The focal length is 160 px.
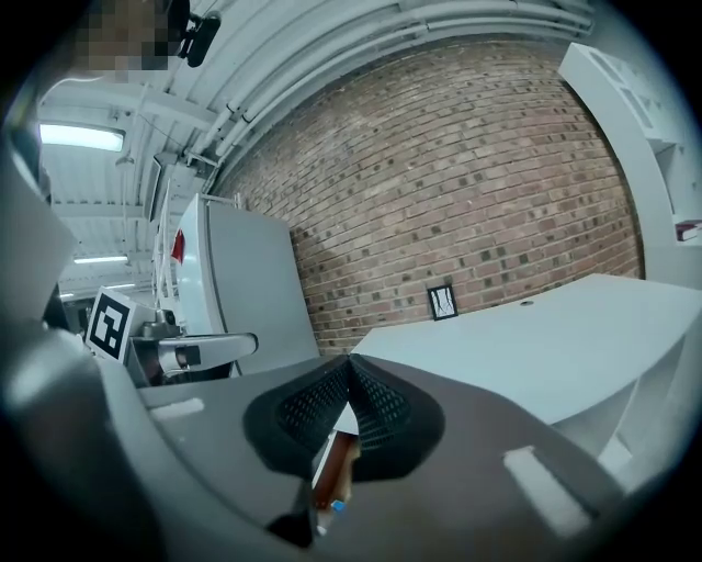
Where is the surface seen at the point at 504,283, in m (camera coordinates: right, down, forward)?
(0.683, 0.045, 0.589)

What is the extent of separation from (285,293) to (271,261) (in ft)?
0.617

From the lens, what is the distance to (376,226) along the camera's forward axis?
82.9 cm

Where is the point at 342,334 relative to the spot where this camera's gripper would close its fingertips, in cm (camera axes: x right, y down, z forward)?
(-4.7, 31.3, 86.0)

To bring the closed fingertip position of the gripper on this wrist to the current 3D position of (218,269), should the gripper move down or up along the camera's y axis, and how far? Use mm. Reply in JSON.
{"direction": "up", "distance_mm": 70}

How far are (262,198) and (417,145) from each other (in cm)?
118.9

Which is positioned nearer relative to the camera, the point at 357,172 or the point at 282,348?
the point at 282,348

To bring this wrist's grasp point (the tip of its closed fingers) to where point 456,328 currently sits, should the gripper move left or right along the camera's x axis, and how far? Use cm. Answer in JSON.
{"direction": "right", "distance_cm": 41.7}

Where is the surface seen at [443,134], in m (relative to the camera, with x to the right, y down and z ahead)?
(0.468, -0.709, 0.629)

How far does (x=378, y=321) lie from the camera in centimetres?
86.2

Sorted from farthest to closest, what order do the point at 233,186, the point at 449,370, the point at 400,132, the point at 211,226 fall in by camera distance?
the point at 233,186
the point at 400,132
the point at 211,226
the point at 449,370

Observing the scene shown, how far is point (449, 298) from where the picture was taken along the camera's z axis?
68.5cm

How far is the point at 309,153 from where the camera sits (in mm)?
976

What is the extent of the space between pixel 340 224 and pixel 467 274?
2.306 feet

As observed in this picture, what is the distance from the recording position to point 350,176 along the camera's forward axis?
865 mm

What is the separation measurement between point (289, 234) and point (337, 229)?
324 millimetres

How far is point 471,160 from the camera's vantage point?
23.44 inches

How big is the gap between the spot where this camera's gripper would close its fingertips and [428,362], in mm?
450

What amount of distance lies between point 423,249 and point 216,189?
8.046 ft

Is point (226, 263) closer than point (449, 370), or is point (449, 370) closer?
point (449, 370)

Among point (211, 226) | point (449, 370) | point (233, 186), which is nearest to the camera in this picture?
point (449, 370)

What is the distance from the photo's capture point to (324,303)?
39.59 inches

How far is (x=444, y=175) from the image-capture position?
66.1 cm

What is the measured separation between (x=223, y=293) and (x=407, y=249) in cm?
82.9

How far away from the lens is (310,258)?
102.3 centimetres

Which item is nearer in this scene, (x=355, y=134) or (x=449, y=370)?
(x=449, y=370)

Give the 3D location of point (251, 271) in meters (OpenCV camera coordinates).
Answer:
(-0.466, -0.010, 0.704)
